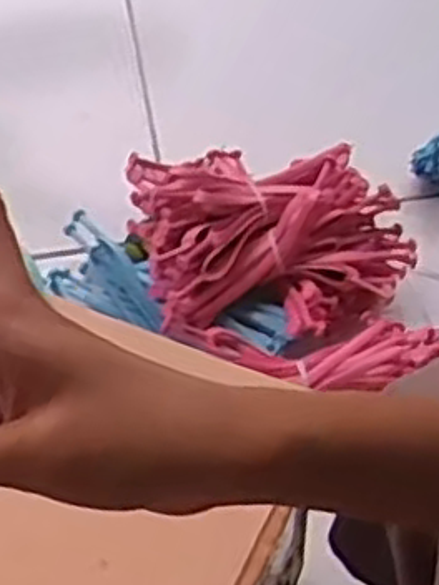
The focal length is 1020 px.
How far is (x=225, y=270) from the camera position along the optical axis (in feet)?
2.74

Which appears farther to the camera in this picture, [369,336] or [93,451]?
[369,336]

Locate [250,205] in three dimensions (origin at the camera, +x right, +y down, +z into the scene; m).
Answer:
(0.026, -0.072, 0.845)

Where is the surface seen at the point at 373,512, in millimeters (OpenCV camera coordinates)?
(51, 73, 335)

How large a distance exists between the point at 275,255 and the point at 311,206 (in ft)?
0.17

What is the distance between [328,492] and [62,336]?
3.91 inches

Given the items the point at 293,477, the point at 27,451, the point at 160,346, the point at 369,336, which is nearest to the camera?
the point at 27,451

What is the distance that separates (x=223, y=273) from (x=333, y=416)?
525 mm

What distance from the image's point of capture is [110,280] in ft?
2.92

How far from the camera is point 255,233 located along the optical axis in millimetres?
849

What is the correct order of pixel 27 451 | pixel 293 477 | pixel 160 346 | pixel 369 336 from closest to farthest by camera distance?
pixel 27 451, pixel 293 477, pixel 160 346, pixel 369 336

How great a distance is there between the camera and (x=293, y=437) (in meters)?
0.30

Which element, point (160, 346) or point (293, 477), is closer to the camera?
point (293, 477)

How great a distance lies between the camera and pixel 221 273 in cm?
83.4

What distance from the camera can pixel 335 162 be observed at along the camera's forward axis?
2.789ft

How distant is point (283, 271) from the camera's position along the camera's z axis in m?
0.85

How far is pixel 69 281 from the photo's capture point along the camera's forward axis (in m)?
0.90

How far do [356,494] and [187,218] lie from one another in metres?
0.51

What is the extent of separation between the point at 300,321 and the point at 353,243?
0.08 metres

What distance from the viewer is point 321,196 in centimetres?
84.4

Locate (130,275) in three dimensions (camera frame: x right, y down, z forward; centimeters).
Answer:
(-7.6, -1.5, 89.1)

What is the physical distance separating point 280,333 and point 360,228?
0.360 ft

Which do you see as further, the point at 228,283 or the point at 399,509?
the point at 228,283
